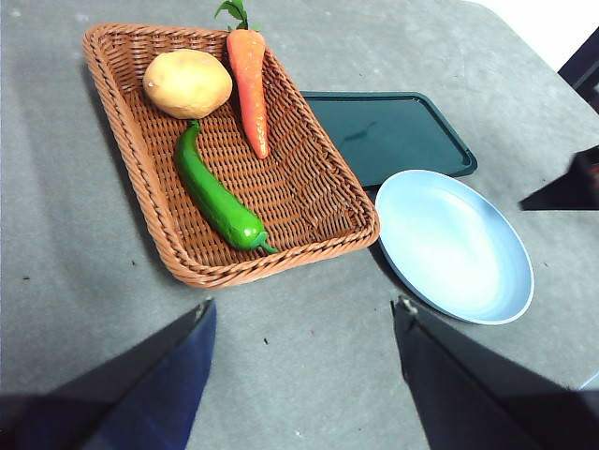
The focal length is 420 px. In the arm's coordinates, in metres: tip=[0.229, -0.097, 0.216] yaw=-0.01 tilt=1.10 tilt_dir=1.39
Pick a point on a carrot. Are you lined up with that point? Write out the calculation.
Carrot: pixel (250, 70)
Going straight down, the gripper lands: below the picture
Error right in the picture ≈ -0.019 m
Error up in the picture ≈ 0.340 m
Picture right, in the arm's axes = (cos(yaw), sin(yaw)) = (cos(-0.01), sin(-0.01)) = (1.000, -0.010)
Picture up, in the arm's axes = (-sin(yaw), cos(yaw)) = (0.010, 1.000)
Move = error right × picture right + error up × picture up = -0.019 × (1.000, -0.010) + 0.340 × (0.010, 1.000) = (-0.016, 0.340) m
New position = tip + move = (0.229, -0.097) + (-0.016, 0.340) = (0.213, 0.243) m
Length of the move = √((-0.016)² + 0.340²) = 0.340 m
Lined up (within 0.02 m)? 0.340 ≥ 0.02, so no
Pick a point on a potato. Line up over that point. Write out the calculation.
Potato: pixel (188, 83)
Going straight down, the gripper lands: below the picture
Error right in the picture ≈ -0.072 m
Error up in the picture ≈ 0.290 m
Picture right, in the arm's axes = (cos(yaw), sin(yaw)) = (cos(-0.01), sin(-0.01)) = (1.000, -0.010)
Picture up, in the arm's axes = (-sin(yaw), cos(yaw)) = (0.010, 1.000)
Move = error right × picture right + error up × picture up = -0.072 × (1.000, -0.010) + 0.290 × (0.010, 1.000) = (-0.069, 0.291) m
New position = tip + move = (0.229, -0.097) + (-0.069, 0.291) = (0.160, 0.194) m
Length of the move = √((-0.069)² + 0.291²) = 0.299 m
Lined up already (within 0.02 m)? 0.299 ≥ 0.02, so no
